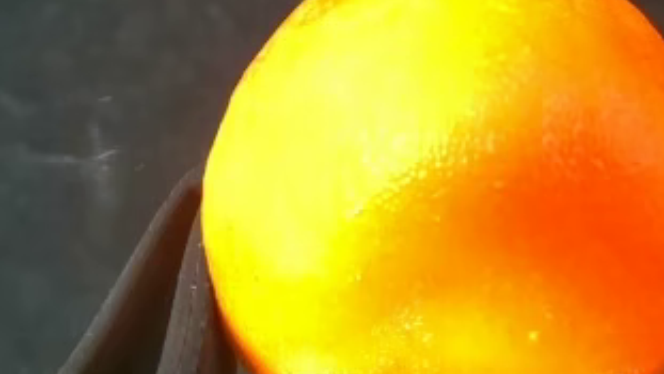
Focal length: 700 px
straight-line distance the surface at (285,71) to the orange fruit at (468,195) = 2.9 cm.
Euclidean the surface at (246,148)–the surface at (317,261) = 1.9 cm.
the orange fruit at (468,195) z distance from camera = 7.6 cm.
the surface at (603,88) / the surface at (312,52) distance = 3.5 cm.
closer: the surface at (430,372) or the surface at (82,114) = The surface at (430,372).
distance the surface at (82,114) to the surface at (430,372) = 13.1 cm.
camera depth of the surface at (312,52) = 8.7 cm.
